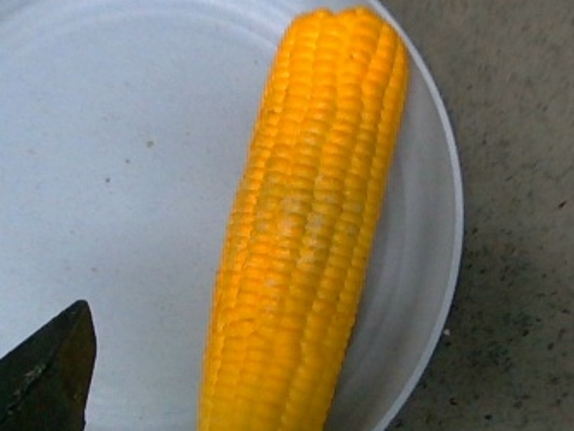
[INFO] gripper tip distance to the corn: 10.8 cm
